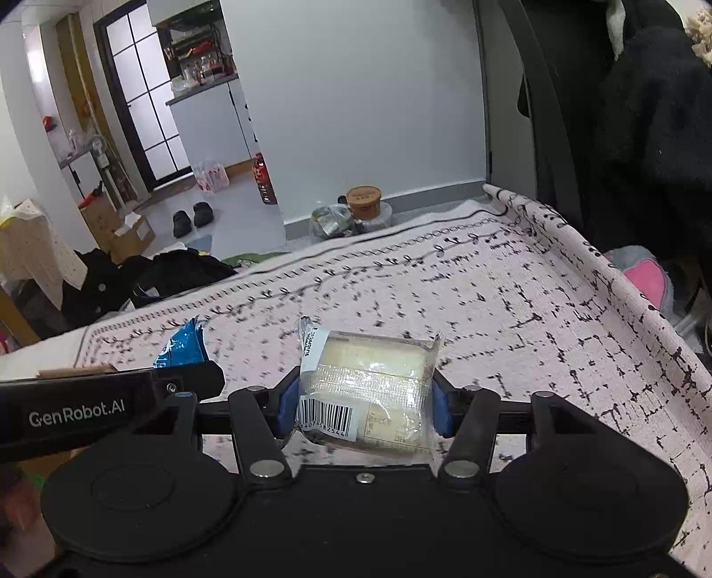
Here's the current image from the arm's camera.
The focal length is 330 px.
Along the optical axis, pixel [86, 198] is offset behind pixel [111, 353] by 102.9 cm.
Measured in 3D, the distance from pixel [134, 95] to pixel [86, 198] is 147.9 cm.
The z-distance from the camera to pixel [110, 232] is 154.3 cm.
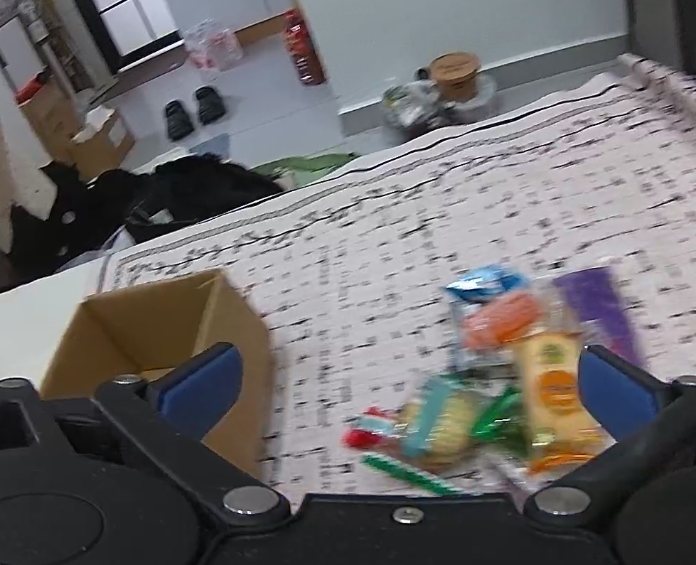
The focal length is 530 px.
Along the optical axis, pixel [147, 119] is offset behind pixel [54, 168] by 81.2 cm.
Measured in 3D, the distance from pixel [54, 168] to pixel [103, 6] is 196.9 cm.
The z-distance from the camera to pixel [80, 55] is 285.5 cm.
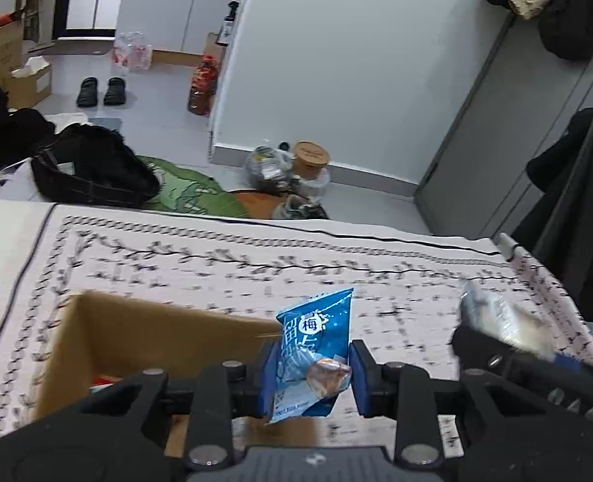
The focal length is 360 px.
Along the optical axis, pixel [485, 74] is offset behind pixel [90, 312] by 101.4 cm.
Measured in 3D, the distance from pixel [426, 324] to pixel [419, 36] is 118.1 cm.
The z-distance from the camera to pixel [154, 147] is 136.2 cm.
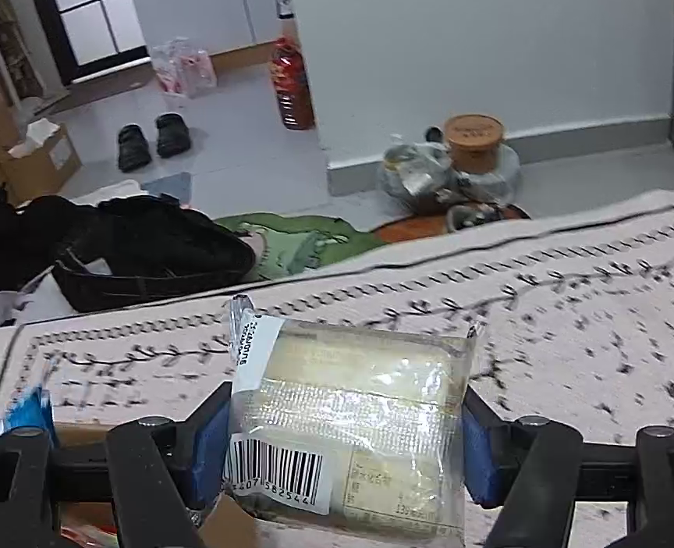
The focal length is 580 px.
Along the optical axis, pixel [194, 87] is offset behind pixel [215, 209] by 74.9 cm.
Measured in 3D, the distance from pixel [489, 177] to pixel [619, 521] is 108.9 cm.
The z-distance from the camera to pixel [619, 521] is 25.2 cm.
